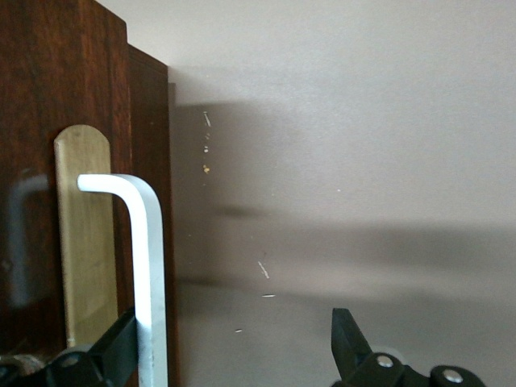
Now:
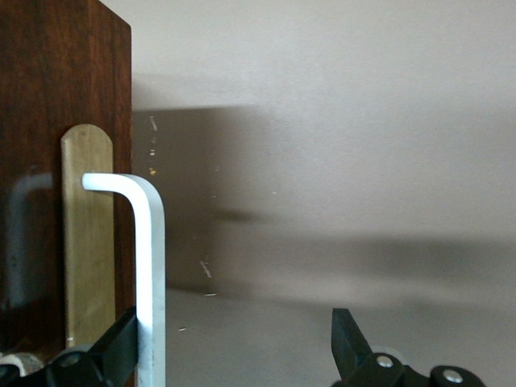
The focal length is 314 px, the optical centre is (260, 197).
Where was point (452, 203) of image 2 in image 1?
out of view
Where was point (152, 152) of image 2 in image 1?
[206, 149]
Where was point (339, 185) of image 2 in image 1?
[412, 182]
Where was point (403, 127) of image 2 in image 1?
[485, 118]
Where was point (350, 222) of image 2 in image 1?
[423, 220]
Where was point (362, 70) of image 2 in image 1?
[439, 57]
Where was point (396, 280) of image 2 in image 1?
[473, 281]
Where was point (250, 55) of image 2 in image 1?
[313, 43]
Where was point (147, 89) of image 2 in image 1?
[200, 83]
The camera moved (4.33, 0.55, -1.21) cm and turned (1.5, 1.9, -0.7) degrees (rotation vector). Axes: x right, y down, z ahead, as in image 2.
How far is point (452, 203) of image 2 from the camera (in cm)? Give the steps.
Match in image 1: out of view, so can't triangulate
Depth by eye ≈ 23.4 cm
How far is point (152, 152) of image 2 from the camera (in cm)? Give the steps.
Match in image 1: (206, 149)
Lens distortion: small
Without the rotation = (206, 149) rotated by (-1.5, -1.9, 0.7) degrees = (196, 156)
Shift in x = 196 - 152 = 44 px
Pixels from centre = 196 - 260 = -64 px
Depth = (focal length · move right - pixels from centre · move ahead) / shift = (314 · 4.33 - (-64) · (-1.21)) / 44 = (1359.62 - 77.44) / 44 = 1282.18 / 44 = 29.1 cm
